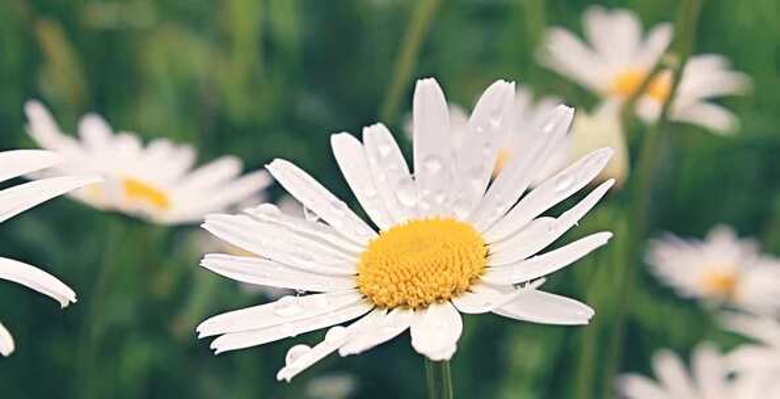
Prompt: Depth reading at the white petal @ (x=277, y=313)? Report lengths in inches.
Response: 9.3 inches

Prompt: Where along the depth axis is the pollen-covered disc florets @ (x=421, y=263), counting from the camera? Report lengths in inches.
Response: 9.6 inches

Prompt: Using depth, how far is point (x=543, y=229) from the daisy flower @ (x=413, y=240)? Report lengths in inches.
Response: 0.8 inches

Prompt: I'm wondering how far the pollen-covered disc florets @ (x=421, y=263) is from the white petal @ (x=277, y=313). Report lengths in inches.
Response: 0.8 inches

Prompt: For the log: distance between point (x=379, y=164) and point (x=396, y=303)? Report lengths in inches.
Response: 1.3 inches

Prompt: Let me know whether the daisy flower @ (x=413, y=240) is farther from the camera than 20 inches. True or false?
Response: false

Prompt: Quick one: depth of point (x=396, y=303)? Report lengths in inches.
Response: 9.5 inches

